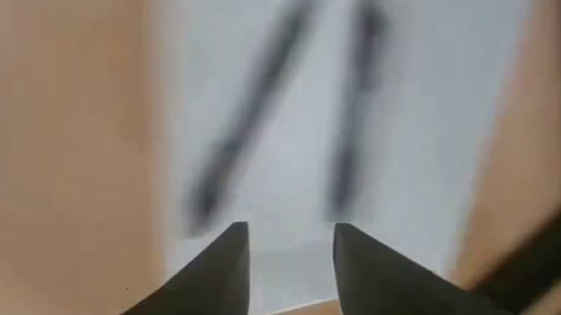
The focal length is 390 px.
[request] Estimate the distance between the camera and point (554, 173).
a. 0.36 m b. 0.20 m c. 0.65 m
[reply] a
[request] Estimate the distance between the camera and point (420, 293).
a. 0.07 m b. 0.04 m
[reply] a
[request] am i right that point (424, 250) is further from camera than point (332, 215)
a. No b. Yes
[reply] b
[request] how about point (530, 101), is it farther than 0.5 m from the camera
a. No b. Yes
[reply] a
[request] What's farther from the viewpoint: point (497, 164) or point (268, 187)?
a. point (268, 187) b. point (497, 164)
[reply] b
[request] Tell me how far it is between point (497, 164) and point (530, 101).
a. 0.03 m b. 0.10 m c. 0.02 m d. 0.05 m
[reply] d
